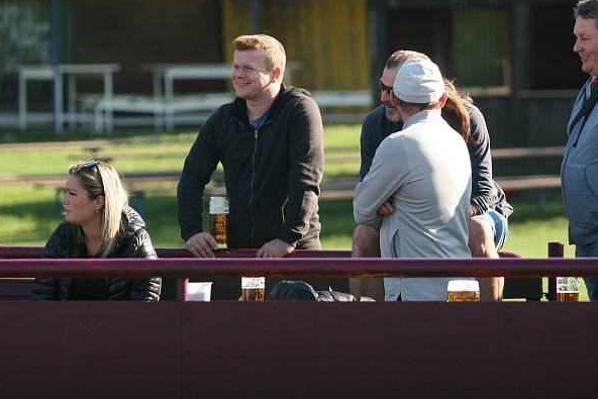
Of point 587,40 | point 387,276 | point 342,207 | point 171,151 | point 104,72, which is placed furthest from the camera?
point 104,72

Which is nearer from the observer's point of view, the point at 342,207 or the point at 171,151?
the point at 342,207

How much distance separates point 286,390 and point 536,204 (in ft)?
82.0

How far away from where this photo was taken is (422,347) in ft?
34.9

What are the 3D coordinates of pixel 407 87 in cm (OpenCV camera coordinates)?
(41, -42, 1157)

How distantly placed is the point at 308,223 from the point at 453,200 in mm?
2057

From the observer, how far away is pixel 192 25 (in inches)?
2311

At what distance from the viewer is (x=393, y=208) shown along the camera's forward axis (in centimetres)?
1170

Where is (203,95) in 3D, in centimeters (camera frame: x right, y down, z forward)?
(-170, -185, 5480)

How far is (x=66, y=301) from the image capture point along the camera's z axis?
10.8 metres

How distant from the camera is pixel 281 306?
10611 mm

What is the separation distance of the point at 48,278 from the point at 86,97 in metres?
46.1

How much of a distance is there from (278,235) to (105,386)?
3.14 metres

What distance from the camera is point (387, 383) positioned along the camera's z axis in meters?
10.7

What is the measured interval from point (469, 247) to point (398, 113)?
1.09 metres

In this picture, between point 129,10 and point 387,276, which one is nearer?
point 387,276

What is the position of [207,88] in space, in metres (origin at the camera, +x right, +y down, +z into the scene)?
(-1.73, -2.10, 58.26)

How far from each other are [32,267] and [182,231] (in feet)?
11.8

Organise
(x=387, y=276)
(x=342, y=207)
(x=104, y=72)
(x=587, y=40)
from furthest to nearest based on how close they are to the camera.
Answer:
1. (x=104, y=72)
2. (x=342, y=207)
3. (x=587, y=40)
4. (x=387, y=276)

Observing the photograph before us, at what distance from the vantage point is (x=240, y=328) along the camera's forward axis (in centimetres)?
1063

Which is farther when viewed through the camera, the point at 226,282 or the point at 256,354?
the point at 226,282

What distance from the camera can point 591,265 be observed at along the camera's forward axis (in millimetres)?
10286

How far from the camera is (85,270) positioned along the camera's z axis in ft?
33.8
